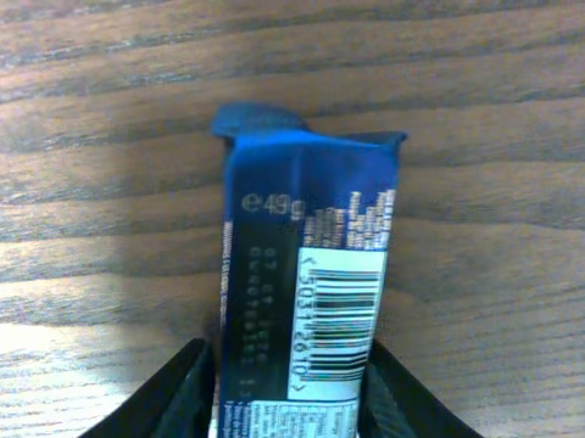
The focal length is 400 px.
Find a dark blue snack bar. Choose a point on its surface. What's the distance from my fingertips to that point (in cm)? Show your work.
Where the fingertips would meet: pixel (276, 359), depth ≈ 9.5 cm
Dark blue snack bar: pixel (307, 292), depth ≈ 7.6 cm
Forward = object depth − fingertip depth = 7.6 − 9.5 = -1.9 cm
Right of the fingertips ≈ 0.6 cm
Down from the fingertips ≈ -2.0 cm
Total distance = √(forward² + right² + down²) = √((-1.9)² + 0.6² + (-2.0)²) = 2.8 cm
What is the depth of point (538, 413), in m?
0.100
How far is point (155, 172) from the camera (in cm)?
9.4
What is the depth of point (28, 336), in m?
0.101
